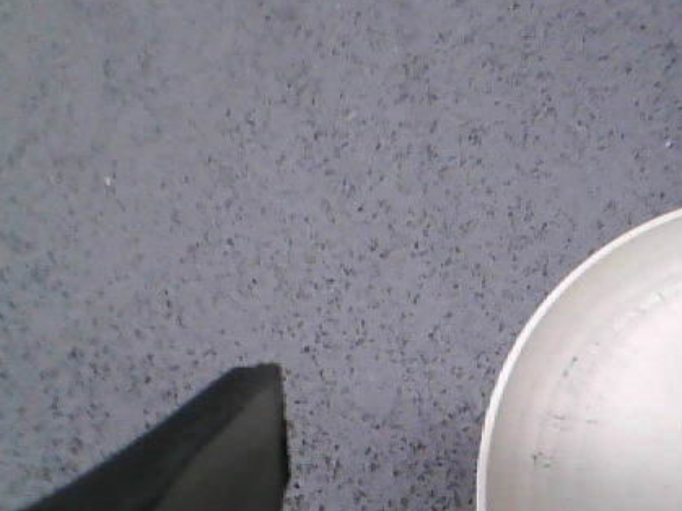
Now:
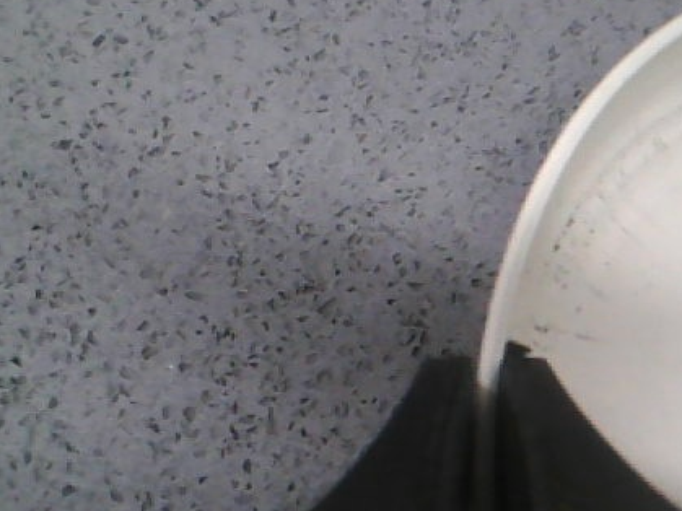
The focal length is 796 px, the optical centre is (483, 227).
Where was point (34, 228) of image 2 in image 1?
[295, 409]
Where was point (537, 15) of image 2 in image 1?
[583, 205]
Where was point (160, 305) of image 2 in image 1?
[374, 441]
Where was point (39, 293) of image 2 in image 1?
[303, 448]
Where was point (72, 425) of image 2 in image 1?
out of view
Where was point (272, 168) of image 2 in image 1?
[429, 341]
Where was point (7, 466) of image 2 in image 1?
out of view
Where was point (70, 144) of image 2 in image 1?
[308, 353]
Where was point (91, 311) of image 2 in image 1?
[335, 453]
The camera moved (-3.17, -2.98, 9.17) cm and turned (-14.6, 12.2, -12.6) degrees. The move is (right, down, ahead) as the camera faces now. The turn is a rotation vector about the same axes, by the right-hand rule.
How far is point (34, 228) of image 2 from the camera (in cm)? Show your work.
Same point in image 1: (295, 409)
Lens distortion: small
With the camera's turn undone = (295, 409) rotated by (14.6, -12.2, 12.6) degrees = (94, 143)
Disparity in y = 143 − 228 = -85 px
Pixels from centre = 143 − 227 = -84 px
Depth = (focal length × move down − pixels from centre × move ahead) ÷ disparity = (796 × (-2.98) − (-84) × 9.17) ÷ (-85) = (-2372.08 − (-770.28)) ÷ (-85) = -1601.8 ÷ (-85) = 18.8 cm
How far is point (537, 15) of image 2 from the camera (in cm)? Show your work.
Same point in image 1: (583, 205)
Lens distortion: small
With the camera's turn undone = (583, 205) rotated by (14.6, -12.2, 12.6) degrees = (439, 2)
Disparity in x = 439 − 537 = -98 px
Pixels from centre = 439 − 483 = -44 px
Depth = (focal length × move right − pixels from centre × move ahead) ÷ disparity = (796 × (-3.17) − (-44) × 9.17) ÷ (-98) = (-2523.32 − (-403.48)) ÷ (-98) = -2119.84 ÷ (-98) = 21.6 cm
